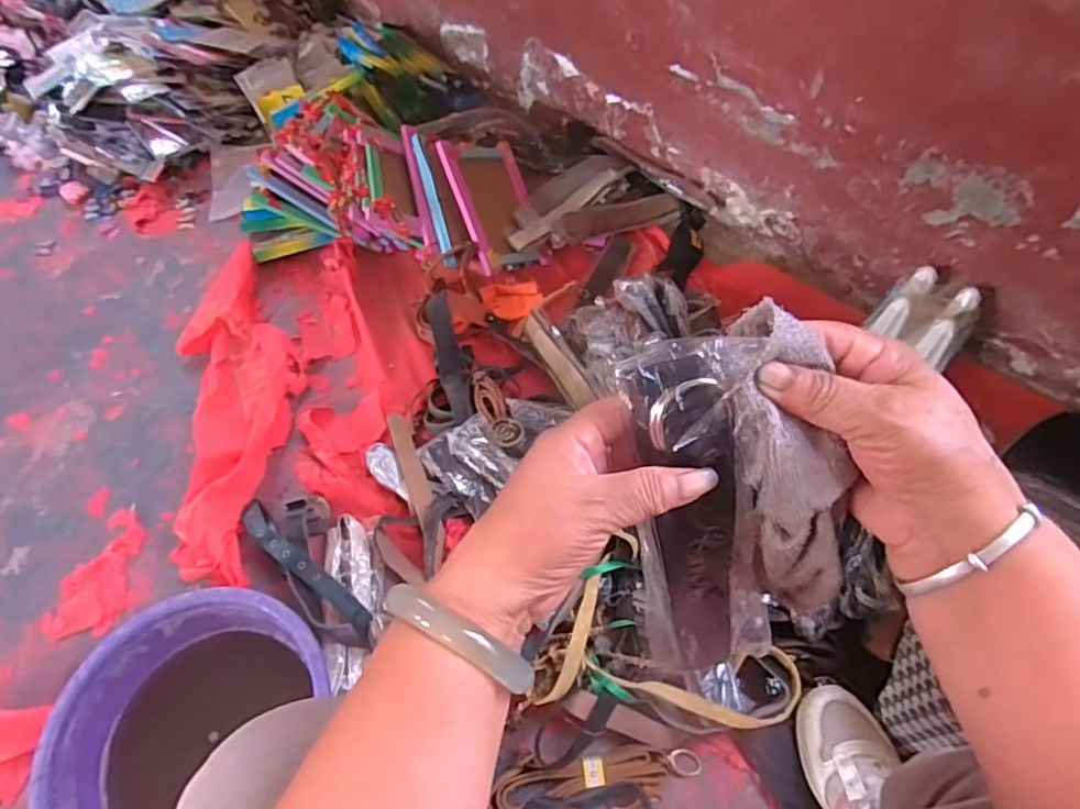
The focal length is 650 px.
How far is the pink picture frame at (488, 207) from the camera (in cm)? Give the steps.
Edge pixels: (441, 139), (493, 273)
Physical size ≈ 23.8 cm
Size in the image = sqrt((493 - 441)^2 + (273 - 139)^2) = 144 px
Depth = focal length * physical size / size in the image = 650 * 23.8 / 144 = 107.4 cm
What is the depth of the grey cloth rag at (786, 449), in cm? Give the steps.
Edge pixels: (774, 302), (798, 614)
Physical size ≈ 14.4 cm
Size in the image = sqrt((798 - 774)^2 + (614 - 302)^2) = 313 px
Depth = focal length * physical size / size in the image = 650 * 14.4 / 313 = 29.9 cm
